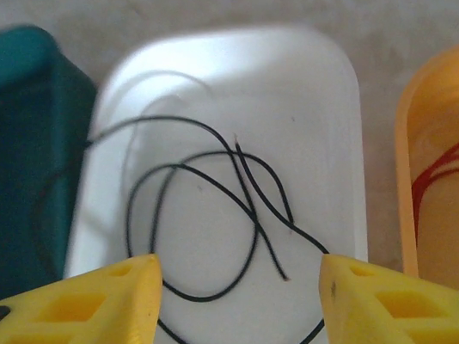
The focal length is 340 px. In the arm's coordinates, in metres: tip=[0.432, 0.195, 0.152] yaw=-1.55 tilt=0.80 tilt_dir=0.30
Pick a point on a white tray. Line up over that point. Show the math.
White tray: at (333, 106)
Where the gripper would land: (297, 259)
Offset right in the image ≈ 0.031 m
Offset up in the image ≈ 0.096 m
Image right, in the arm's axes = (cos(yaw), sin(yaw)) = (cos(-1.55), sin(-1.55)) = (0.021, -1.000)
Image up, in the arm's axes = (-sin(yaw), cos(yaw)) = (1.000, 0.021)
Move = offset right · image right + offset up · image up = 0.031 · (0.021, -1.000) + 0.096 · (1.000, 0.021) = (0.097, -0.029) m
Goal = tip + move = (0.432, 0.195) + (0.097, -0.029) = (0.529, 0.166) m
Distance to move = √(0.097² + (-0.029)²) = 0.101 m
Already lined up (within 0.02 m)? 0.101 ≥ 0.02, so no
